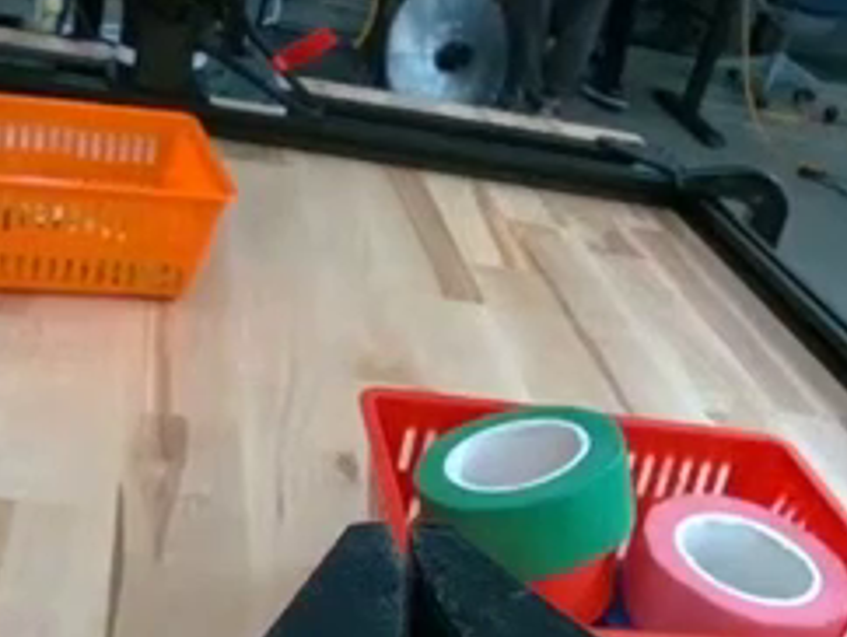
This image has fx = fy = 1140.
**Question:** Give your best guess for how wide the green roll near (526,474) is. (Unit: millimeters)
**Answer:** 59 mm.

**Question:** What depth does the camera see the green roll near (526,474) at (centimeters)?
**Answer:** 34.0 cm.

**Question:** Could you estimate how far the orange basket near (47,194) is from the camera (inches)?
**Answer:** 18.3 in.

